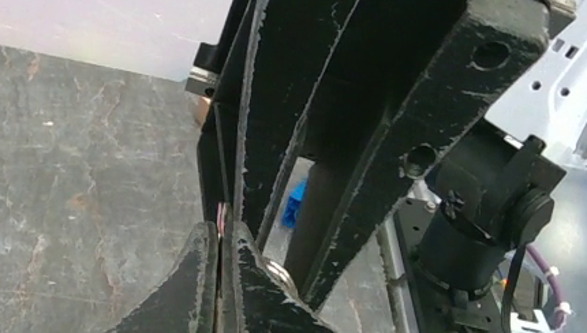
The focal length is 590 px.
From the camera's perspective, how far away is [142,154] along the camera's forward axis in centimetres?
56.1

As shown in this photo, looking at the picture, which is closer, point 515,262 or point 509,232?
point 509,232

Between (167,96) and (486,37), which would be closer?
(486,37)

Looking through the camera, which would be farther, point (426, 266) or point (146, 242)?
point (426, 266)

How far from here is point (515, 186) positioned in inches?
16.55

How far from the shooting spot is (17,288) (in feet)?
1.28

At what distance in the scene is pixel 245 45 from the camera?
0.17 metres

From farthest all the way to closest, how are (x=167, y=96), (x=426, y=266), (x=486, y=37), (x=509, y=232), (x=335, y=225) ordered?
1. (x=167, y=96)
2. (x=426, y=266)
3. (x=509, y=232)
4. (x=335, y=225)
5. (x=486, y=37)

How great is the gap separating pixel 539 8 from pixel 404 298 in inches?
14.98

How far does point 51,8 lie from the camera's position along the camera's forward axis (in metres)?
0.69

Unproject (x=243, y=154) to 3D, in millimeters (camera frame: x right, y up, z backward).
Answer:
(-13, 3, -154)

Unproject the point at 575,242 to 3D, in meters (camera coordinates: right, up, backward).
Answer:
(0.280, -0.076, -0.626)

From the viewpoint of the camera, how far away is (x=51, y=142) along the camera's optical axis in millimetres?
537

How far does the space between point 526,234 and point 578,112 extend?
9.1 cm

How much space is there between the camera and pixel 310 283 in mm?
166

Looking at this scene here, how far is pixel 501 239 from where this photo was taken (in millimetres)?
450

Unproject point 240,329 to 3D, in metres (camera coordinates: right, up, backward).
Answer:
(-0.008, -0.023, -0.083)

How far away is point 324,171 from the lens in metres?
0.18

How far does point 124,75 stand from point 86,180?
0.21 m

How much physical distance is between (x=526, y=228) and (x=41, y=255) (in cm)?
35.0

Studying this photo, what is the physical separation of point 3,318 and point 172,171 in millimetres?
219

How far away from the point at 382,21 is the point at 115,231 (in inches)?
14.52

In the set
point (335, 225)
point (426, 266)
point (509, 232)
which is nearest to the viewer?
point (335, 225)
